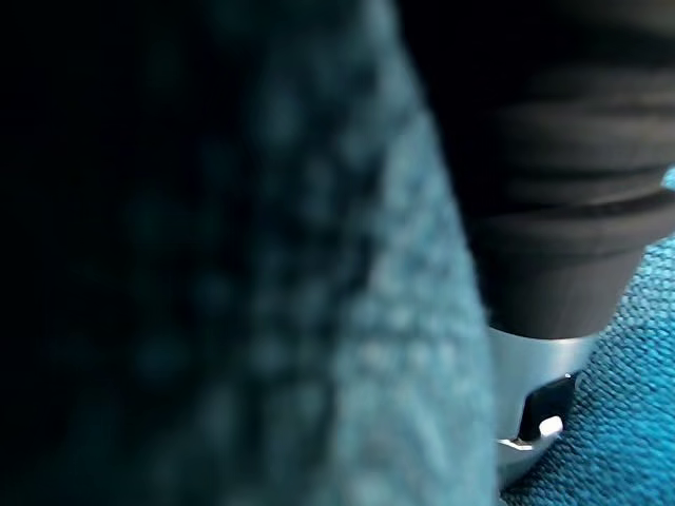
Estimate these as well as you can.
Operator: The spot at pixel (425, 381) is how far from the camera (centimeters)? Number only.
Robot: 7.1
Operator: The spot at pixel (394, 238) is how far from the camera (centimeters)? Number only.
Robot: 6.8
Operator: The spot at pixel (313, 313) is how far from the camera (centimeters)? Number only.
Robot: 7.6
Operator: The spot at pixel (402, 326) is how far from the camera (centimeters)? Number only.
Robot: 6.7
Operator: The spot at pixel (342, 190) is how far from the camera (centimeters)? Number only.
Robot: 6.1
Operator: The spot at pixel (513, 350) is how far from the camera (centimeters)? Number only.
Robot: 9.1
